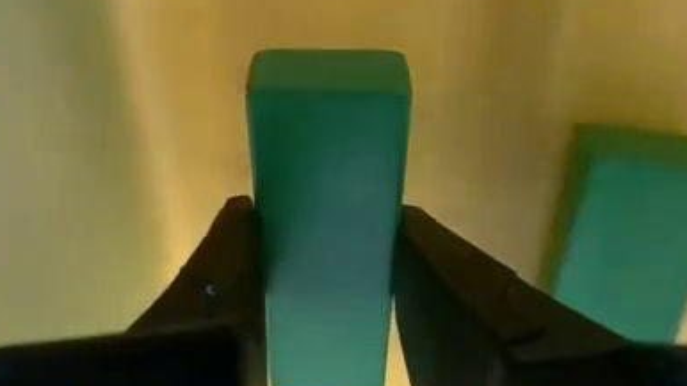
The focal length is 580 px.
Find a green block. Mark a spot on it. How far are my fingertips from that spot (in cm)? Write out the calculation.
Where the fingertips would meet: pixel (361, 229), depth: about 10.9 cm
Green block: pixel (326, 95), depth: about 8.1 cm
Ahead = object depth - fingertip depth = 8.1 - 10.9 = -2.8 cm
Right of the fingertips: about -0.8 cm
Down from the fingertips: about -2.4 cm
Distance = sqrt(ahead^2 + right^2 + down^2) = sqrt((-2.8)^2 + (-0.8)^2 + (-2.4)^2) = 3.8 cm
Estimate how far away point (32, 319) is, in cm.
18.7
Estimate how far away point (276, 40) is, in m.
0.122
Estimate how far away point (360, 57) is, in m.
0.090
